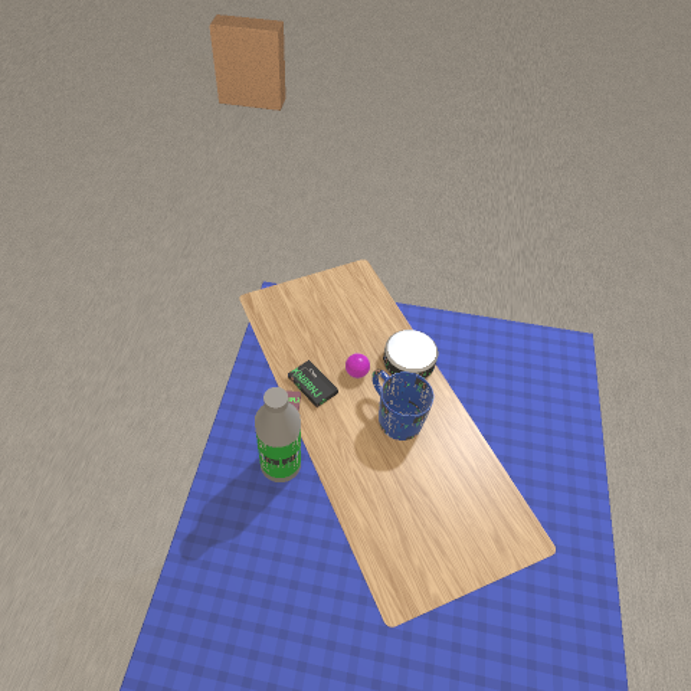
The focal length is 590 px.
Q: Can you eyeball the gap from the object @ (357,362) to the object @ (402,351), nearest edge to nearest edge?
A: 1.1 in
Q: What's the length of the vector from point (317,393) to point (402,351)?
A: 6.0 in
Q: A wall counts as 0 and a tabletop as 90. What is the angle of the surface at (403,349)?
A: 90 deg
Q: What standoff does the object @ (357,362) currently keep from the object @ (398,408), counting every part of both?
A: 0.8 in
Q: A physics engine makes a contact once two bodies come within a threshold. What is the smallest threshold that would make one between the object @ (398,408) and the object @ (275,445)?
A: 5.0 in
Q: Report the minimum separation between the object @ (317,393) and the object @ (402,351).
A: 3.6 in
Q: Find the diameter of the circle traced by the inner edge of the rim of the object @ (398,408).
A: 2.9 in
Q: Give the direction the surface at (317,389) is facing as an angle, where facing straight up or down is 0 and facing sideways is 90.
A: 1 deg
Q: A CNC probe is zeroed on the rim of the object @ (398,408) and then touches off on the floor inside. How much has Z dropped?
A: 2.8 in
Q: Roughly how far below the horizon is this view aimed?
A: 53 deg
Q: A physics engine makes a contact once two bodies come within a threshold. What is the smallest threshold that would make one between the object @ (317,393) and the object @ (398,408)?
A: 2.2 in
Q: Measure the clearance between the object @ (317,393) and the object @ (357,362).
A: 1.2 in
